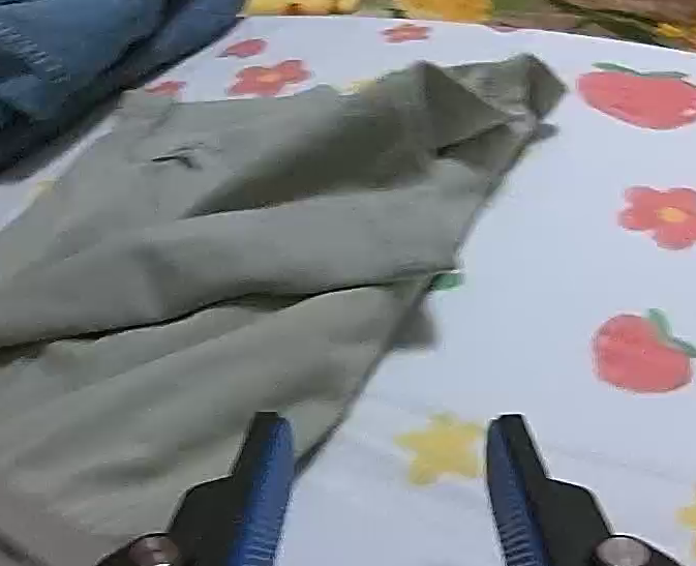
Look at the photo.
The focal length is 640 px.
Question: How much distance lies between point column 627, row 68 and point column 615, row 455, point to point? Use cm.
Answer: 26cm.

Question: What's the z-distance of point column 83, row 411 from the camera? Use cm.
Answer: 18cm.

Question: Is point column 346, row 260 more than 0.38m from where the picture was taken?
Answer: Nope.

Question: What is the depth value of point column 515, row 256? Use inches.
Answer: 9in.

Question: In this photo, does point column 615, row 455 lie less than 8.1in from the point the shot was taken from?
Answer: Yep.

